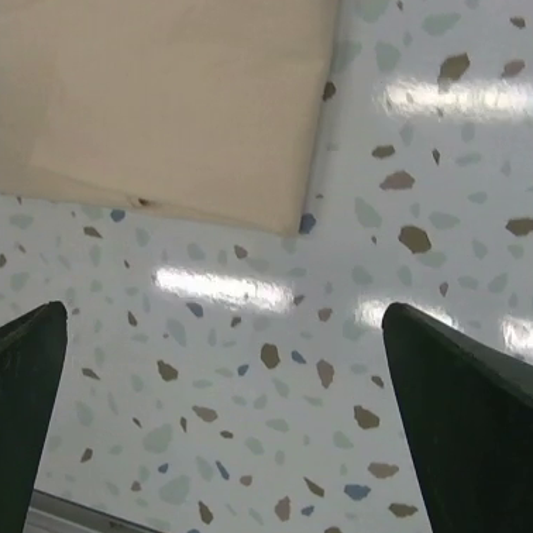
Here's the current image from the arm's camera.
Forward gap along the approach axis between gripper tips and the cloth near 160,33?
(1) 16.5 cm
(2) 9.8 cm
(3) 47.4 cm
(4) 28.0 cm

(4) 28.0 cm

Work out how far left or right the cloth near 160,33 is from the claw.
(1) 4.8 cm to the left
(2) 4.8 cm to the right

(1) 4.8 cm to the left

